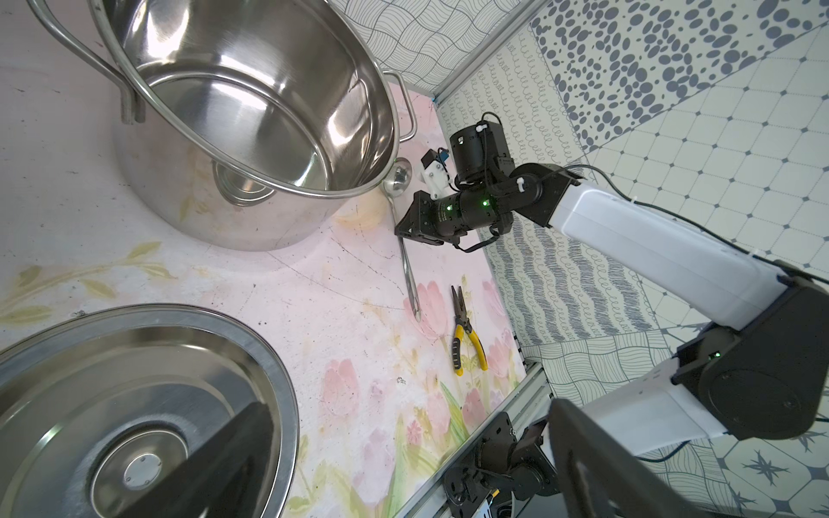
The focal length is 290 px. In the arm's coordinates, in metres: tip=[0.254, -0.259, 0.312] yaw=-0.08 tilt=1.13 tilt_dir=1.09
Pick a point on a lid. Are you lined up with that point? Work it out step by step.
Lid: pixel (125, 385)
Where the gripper would land if lowered straight down: (225, 423)
Offset right in the image ≈ -0.086 m
Offset up in the image ≈ 0.027 m
Image right, in the arm's axes = (cos(yaw), sin(yaw)) = (cos(-0.08), sin(-0.08)) = (0.997, -0.080)
Image up, in the arm's axes = (-sin(yaw), cos(yaw)) = (0.080, 0.997)
Move = offset right * image right + offset up * image up = -0.086 * (0.997, -0.080) + 0.027 * (0.080, 0.997) = (-0.084, 0.034) m
Goal = tip + move = (0.254, -0.259) + (-0.084, 0.034) = (0.170, -0.225) m
Length of the move = sqrt((-0.084)^2 + 0.034^2) = 0.091 m
Lined up (within 0.02 m)? 0.091 >= 0.02, so no
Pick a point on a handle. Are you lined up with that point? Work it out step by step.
Handle: pixel (134, 108)
Where the gripper would land if lowered straight down: (225, 423)
Offset right in the image ≈ -0.138 m
Offset up in the image ≈ 0.189 m
Image right, in the arm's axes = (cos(yaw), sin(yaw)) = (cos(-0.08), sin(-0.08)) = (0.997, -0.080)
Image up, in the arm's axes = (-sin(yaw), cos(yaw)) = (0.080, 0.997)
Move = offset right * image right + offset up * image up = -0.138 * (0.997, -0.080) + 0.189 * (0.080, 0.997) = (-0.122, 0.199) m
Goal = tip + move = (0.254, -0.259) + (-0.122, 0.199) = (0.132, -0.060) m
Length of the move = sqrt((-0.122)^2 + 0.199^2) = 0.233 m
Lined up (within 0.02 m)? 0.233 >= 0.02, so no
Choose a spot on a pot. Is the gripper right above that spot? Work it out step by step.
Pot: pixel (266, 135)
Where the gripper would land if lowered straight down: (225, 423)
Offset right in the image ≈ -0.045 m, after correcting for the viewing angle (in raw pixels, the point is right of the landing spot)
Offset up in the image ≈ 0.344 m
Image right, in the arm's axes = (cos(yaw), sin(yaw)) = (cos(-0.08), sin(-0.08)) = (0.997, -0.080)
Image up, in the arm's axes = (-sin(yaw), cos(yaw)) = (0.080, 0.997)
Move = offset right * image right + offset up * image up = -0.045 * (0.997, -0.080) + 0.344 * (0.080, 0.997) = (-0.017, 0.347) m
Goal = tip + move = (0.254, -0.259) + (-0.017, 0.347) = (0.237, 0.088) m
Length of the move = sqrt((-0.017)^2 + 0.347^2) = 0.347 m
Lined up (within 0.02 m)? 0.347 >= 0.02, so no
